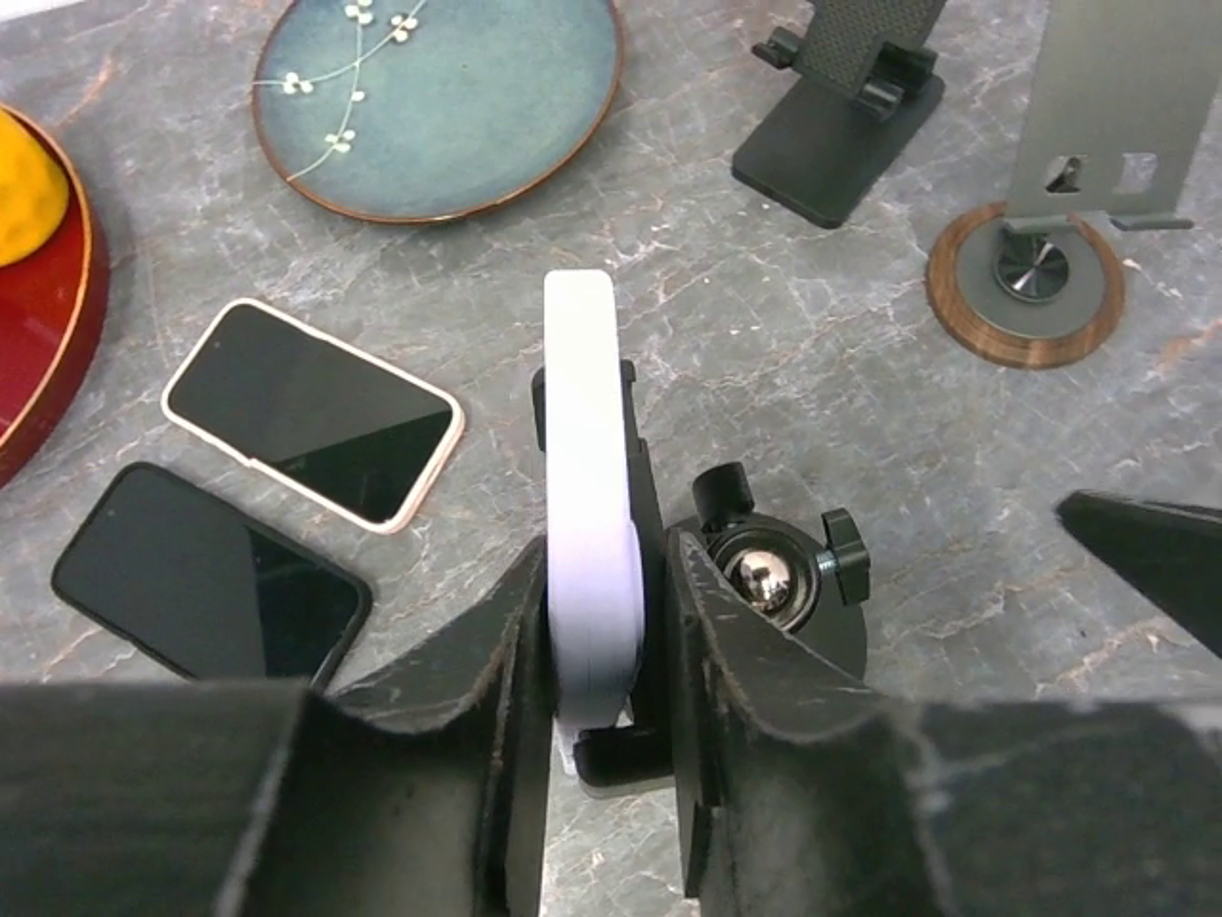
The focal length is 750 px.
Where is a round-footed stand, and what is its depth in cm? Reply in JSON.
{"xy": [1028, 304], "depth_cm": 35.8}
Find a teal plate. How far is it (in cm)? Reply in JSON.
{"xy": [405, 109], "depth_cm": 43.0}
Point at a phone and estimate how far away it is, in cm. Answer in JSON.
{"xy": [308, 409], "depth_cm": 37.0}
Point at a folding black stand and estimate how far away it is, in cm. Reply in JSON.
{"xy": [867, 90], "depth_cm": 33.8}
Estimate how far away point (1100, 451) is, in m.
0.343
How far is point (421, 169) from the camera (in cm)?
41.4
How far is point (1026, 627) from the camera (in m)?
0.322
